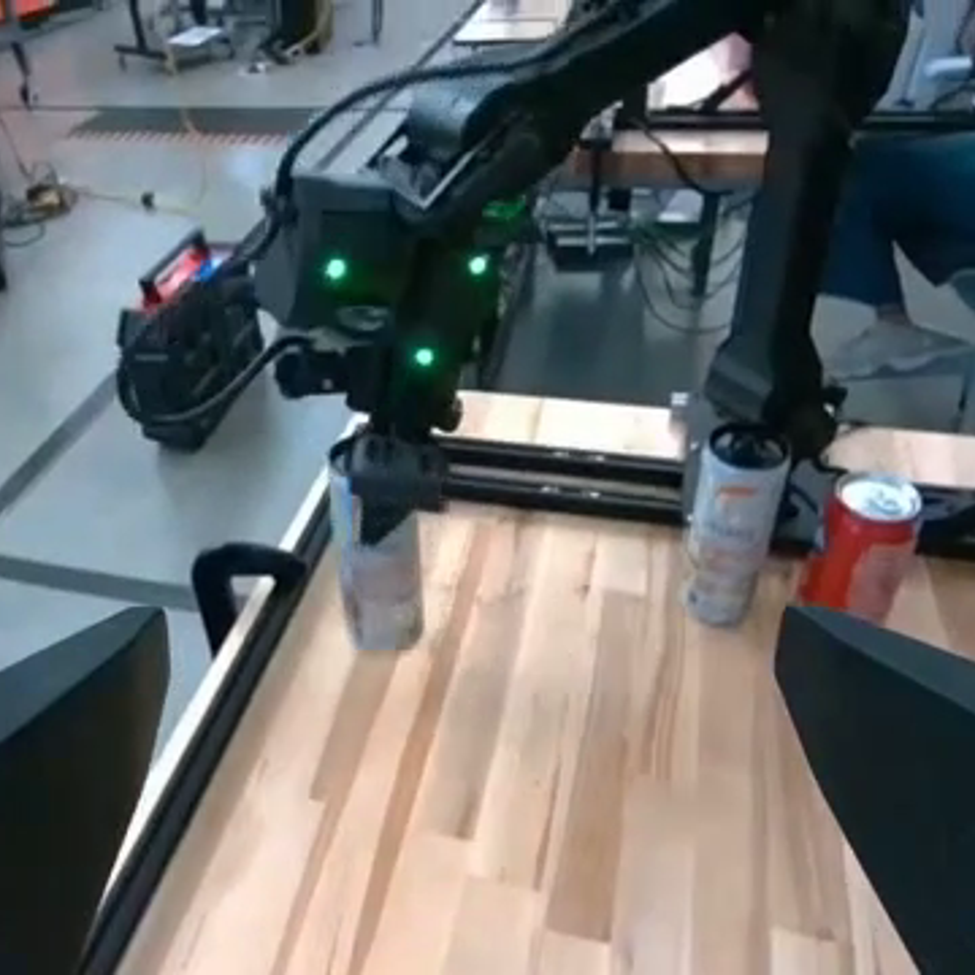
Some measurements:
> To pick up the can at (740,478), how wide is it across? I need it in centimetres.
5.7 centimetres, roughly.
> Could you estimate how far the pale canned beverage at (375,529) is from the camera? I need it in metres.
Estimated at 0.560 metres.
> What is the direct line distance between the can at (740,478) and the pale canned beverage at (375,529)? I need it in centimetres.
That's roughly 25.5 centimetres.
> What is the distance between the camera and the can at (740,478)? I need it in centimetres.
Roughly 60.0 centimetres.
